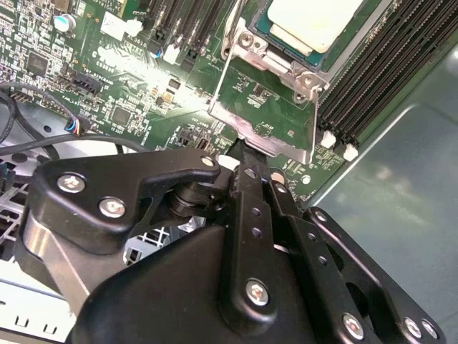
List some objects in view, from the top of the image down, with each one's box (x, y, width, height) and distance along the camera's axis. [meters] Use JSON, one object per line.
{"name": "black memory slot", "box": [335, 0, 107, 131], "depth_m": 0.172}
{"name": "green motherboard", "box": [0, 0, 397, 201], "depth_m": 0.176}
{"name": "black memory slot", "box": [195, 0, 30, 49], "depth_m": 0.164}
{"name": "black memory slot", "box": [182, 0, 23, 42], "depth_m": 0.163}
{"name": "black memory slot", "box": [164, 0, 22, 31], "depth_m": 0.160}
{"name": "black memory slot", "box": [320, 1, 104, 119], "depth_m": 0.186}
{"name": "black memory slot", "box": [339, 1, 117, 131], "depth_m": 0.170}
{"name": "black memory slot", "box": [351, 9, 107, 128], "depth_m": 0.167}
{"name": "black chip", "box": [26, 52, 22, 25], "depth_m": 0.179}
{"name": "black chip", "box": [168, 79, 13, 11], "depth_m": 0.185}
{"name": "black cable", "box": [0, 82, 79, 39], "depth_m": 0.190}
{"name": "black chip", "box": [254, 85, 10, 12], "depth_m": 0.187}
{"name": "black cable", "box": [14, 102, 46, 58], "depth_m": 0.201}
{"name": "black chip", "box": [112, 107, 19, 19], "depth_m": 0.199}

